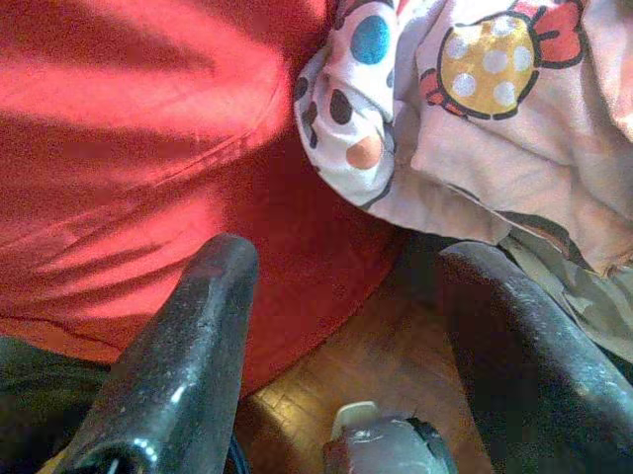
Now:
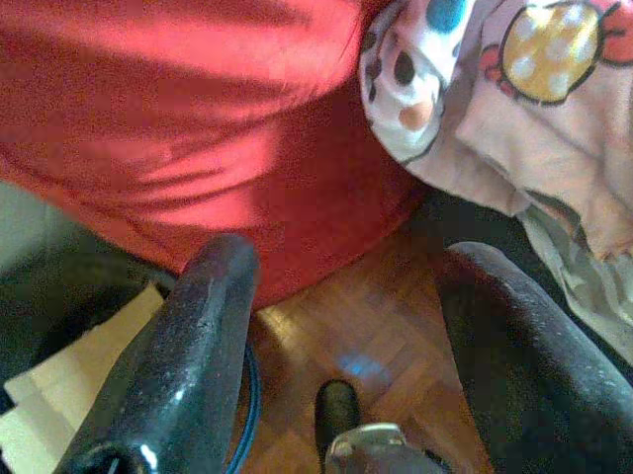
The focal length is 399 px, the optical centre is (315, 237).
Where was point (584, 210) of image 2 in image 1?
[569, 224]
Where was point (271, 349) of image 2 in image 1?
[270, 437]
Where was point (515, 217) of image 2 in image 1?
[499, 245]
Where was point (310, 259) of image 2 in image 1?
[293, 330]
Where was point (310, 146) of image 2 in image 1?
[260, 207]
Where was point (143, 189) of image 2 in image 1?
[53, 281]
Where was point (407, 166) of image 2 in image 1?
[370, 210]
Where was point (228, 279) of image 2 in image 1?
on the gripper
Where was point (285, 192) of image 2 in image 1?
hidden
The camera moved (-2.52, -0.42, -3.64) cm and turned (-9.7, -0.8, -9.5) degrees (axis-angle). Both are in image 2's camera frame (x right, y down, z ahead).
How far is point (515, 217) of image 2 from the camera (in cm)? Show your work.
Same point in image 1: (499, 245)
Lens distortion: small
Without the rotation = (499, 245) rotated by (9.7, 0.8, 9.5) degrees = (508, 208)
Parallax in y = 208 - 217 = -9 px, too small to triangulate
Depth ≈ 44.2 cm
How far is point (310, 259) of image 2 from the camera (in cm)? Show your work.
Same point in image 1: (293, 330)
Lens distortion: small
Without the rotation = (293, 330) rotated by (9.7, 0.8, 9.5) degrees = (290, 257)
Parallax in x = 290 - 310 = -20 px
Pixels from centre = 290 - 315 = -25 px
Depth = (focal length * move right - pixels from centre * move ahead) / parallax = (399 * (-2.52) - (-25) * (-3.64)) / (-20) = (-1005.48 - 91) / (-20) = -1096.48 / (-20) = 54.8 cm
